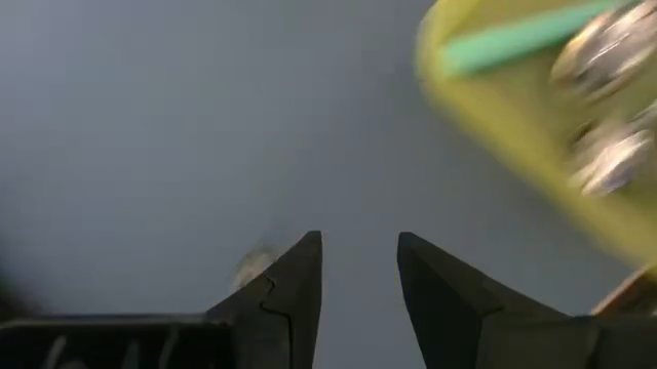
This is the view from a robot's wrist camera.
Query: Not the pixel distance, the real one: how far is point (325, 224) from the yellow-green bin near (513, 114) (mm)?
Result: 135 mm
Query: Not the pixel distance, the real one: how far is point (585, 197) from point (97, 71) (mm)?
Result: 315 mm
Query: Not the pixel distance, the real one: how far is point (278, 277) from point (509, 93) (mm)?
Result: 190 mm
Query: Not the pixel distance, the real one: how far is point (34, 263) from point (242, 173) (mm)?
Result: 178 mm
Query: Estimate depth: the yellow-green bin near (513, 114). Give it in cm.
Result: 19.9 cm
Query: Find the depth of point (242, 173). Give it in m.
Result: 0.223 m
